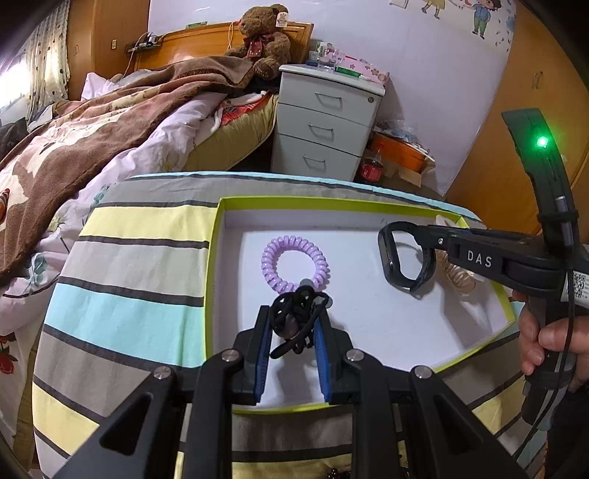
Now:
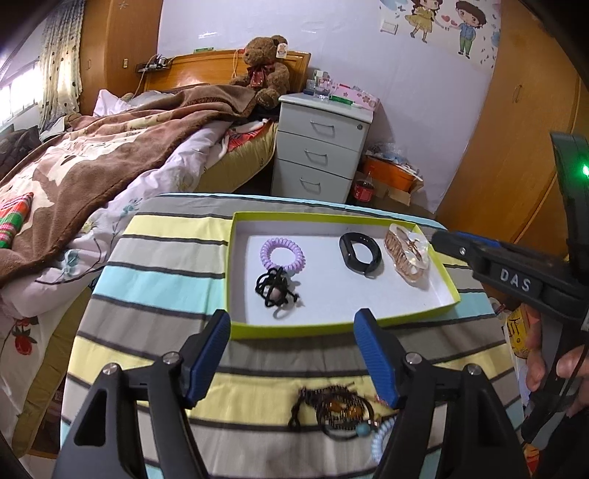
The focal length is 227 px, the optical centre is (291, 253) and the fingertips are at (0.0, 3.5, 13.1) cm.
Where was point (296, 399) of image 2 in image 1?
out of view
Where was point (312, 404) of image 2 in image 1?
out of view
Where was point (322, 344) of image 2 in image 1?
[358, 404]
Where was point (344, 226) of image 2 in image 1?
[377, 217]
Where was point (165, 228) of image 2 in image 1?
[129, 225]
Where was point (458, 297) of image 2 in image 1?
[511, 315]
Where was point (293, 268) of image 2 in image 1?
[312, 285]
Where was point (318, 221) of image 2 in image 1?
[341, 209]
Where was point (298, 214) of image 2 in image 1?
[313, 200]
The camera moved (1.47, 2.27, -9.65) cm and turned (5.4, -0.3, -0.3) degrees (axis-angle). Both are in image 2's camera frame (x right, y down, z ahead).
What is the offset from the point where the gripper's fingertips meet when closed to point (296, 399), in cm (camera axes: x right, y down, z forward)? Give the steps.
Same point in image 1: out of view, so can't triangulate
Depth by eye ~ 16.7 cm
Right of the camera ~ 0.4 cm
Down from the camera ~ 12.7 cm
Offset = (right, down, depth) - fingertips = (0.4, 12.7, 16.7) - (0.0, 3.5, 13.1) = (0.4, 9.2, 3.6) cm
Is that point where the fingertips would close? no
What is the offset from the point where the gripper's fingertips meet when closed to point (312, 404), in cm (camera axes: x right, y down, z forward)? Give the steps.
Same point in image 1: out of view, so can't triangulate
Depth by eye ~ 16.0 cm
Right of the camera ~ 1.8 cm
Down from the camera ~ 12.7 cm
Offset = (right, down, depth) - fingertips = (1.8, 12.7, 16.0) - (0.0, 3.5, 13.1) = (1.8, 9.2, 2.9) cm
Is that point where the fingertips would close? no
